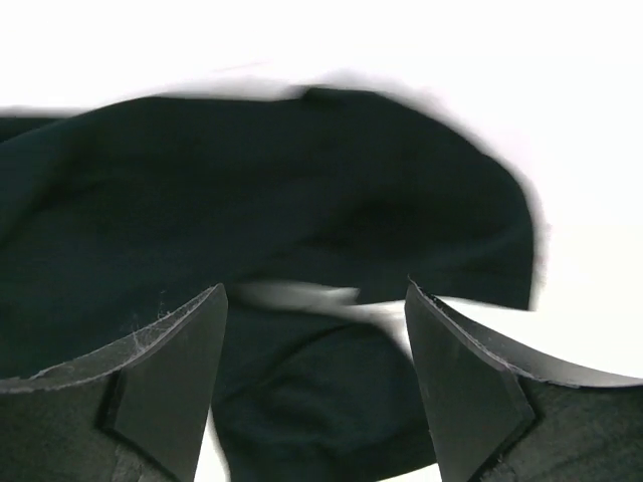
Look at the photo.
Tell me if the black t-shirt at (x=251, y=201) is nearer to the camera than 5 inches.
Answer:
No.
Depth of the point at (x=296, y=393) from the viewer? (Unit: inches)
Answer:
10.9 inches.
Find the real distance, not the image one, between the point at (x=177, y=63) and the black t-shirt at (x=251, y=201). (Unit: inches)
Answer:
4.0 inches.
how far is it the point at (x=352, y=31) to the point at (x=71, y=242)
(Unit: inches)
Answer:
9.2 inches.
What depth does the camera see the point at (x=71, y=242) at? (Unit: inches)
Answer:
10.6 inches.
